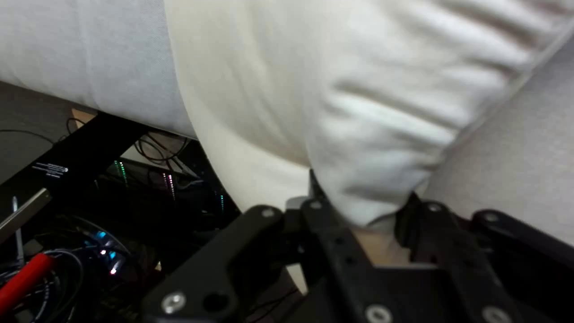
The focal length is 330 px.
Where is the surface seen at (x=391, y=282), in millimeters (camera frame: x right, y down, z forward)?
(28, 33, 89)

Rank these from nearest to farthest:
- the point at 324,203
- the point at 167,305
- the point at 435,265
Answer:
1. the point at 167,305
2. the point at 435,265
3. the point at 324,203

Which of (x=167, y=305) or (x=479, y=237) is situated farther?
(x=479, y=237)

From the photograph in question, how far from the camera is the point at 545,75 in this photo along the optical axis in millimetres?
218

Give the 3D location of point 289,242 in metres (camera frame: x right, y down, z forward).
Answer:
(0.000, 0.029, 0.119)

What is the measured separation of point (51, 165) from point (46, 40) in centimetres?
26.4

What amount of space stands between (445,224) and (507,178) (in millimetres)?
203

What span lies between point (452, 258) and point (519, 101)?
196 millimetres

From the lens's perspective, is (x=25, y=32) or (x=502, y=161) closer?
(x=502, y=161)

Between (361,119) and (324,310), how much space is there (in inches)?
2.54

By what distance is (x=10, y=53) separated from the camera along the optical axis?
0.410 meters

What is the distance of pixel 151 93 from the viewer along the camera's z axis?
39.8 cm

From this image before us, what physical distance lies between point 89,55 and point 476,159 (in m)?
0.421

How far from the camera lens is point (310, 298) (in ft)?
0.277

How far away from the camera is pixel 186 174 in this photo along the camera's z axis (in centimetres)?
84.5

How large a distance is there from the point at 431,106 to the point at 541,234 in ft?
0.186

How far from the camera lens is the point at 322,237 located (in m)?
0.098

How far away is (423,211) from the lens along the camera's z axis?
0.129 metres

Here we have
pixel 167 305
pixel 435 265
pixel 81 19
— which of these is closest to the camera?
pixel 167 305

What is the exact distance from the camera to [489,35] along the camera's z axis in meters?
0.096

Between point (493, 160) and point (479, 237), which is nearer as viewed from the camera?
point (479, 237)

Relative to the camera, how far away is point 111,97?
0.419 meters

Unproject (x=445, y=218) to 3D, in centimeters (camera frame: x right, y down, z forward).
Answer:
(5.7, 2.0, 12.0)
